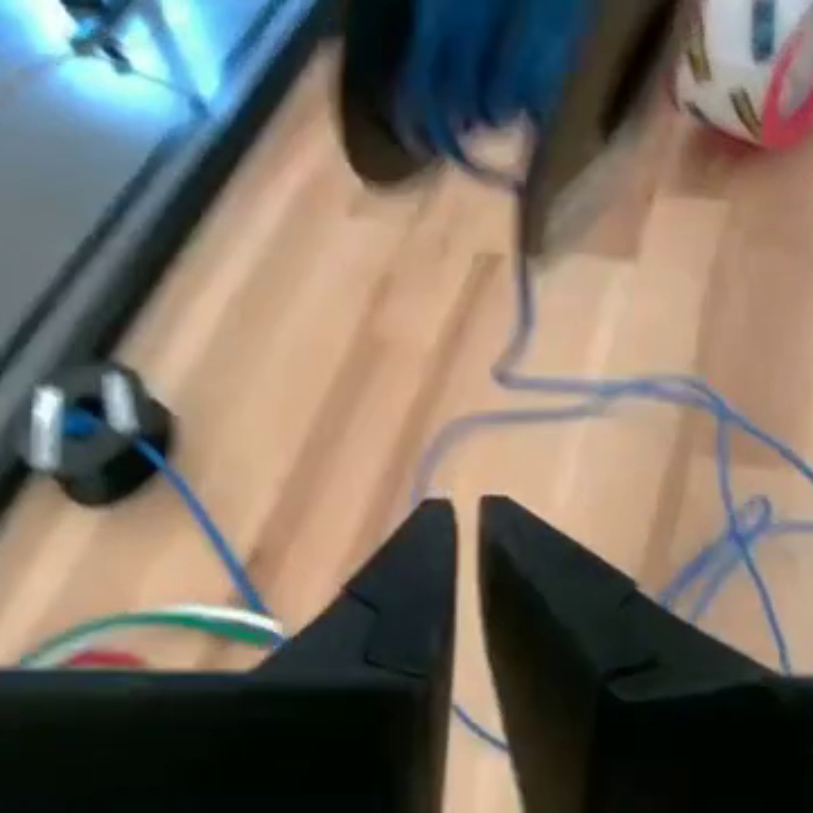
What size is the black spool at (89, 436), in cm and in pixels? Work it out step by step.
Real size: about 6.0 cm
Edge pixels: (51, 475), (142, 384)
Apparent size = sqrt((142 - 51)^2 + (475 - 384)^2) = 129 px
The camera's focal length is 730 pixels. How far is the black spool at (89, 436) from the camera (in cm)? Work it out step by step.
Distance = focal length * real size / apparent size = 730 * 6.0 / 129 = 34.0 cm
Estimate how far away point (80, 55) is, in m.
2.437
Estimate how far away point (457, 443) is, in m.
0.343
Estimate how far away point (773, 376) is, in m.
0.327
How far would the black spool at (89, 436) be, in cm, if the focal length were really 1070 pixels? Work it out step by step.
Distance = focal length * real size / apparent size = 1070 * 6.0 / 129 = 49.8 cm
